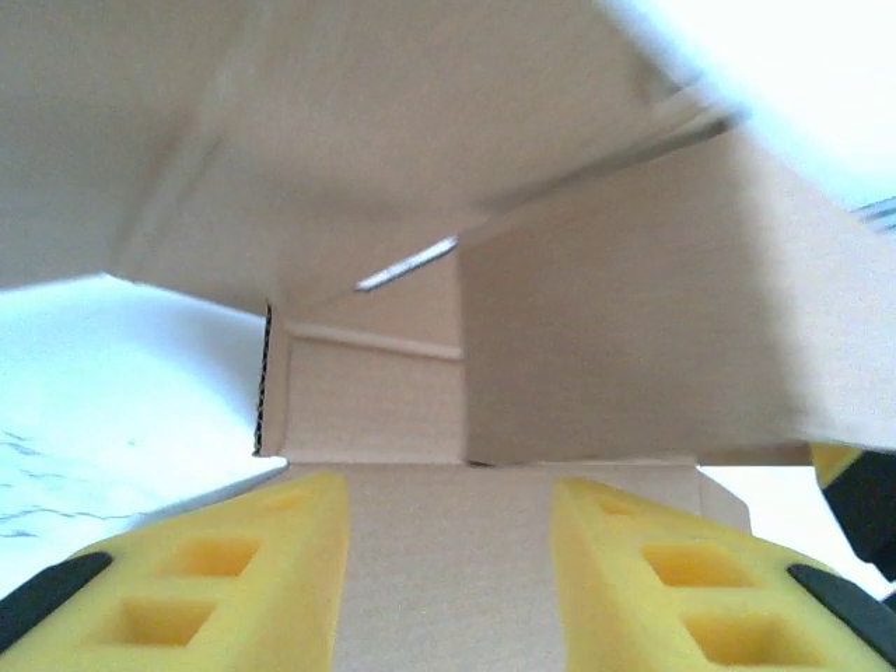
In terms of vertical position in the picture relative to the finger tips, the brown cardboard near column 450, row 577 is further down.
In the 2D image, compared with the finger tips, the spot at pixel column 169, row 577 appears lower.
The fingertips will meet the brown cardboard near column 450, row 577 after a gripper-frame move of 0.1 cm to the left, 12.5 cm down and 7.8 cm forward.
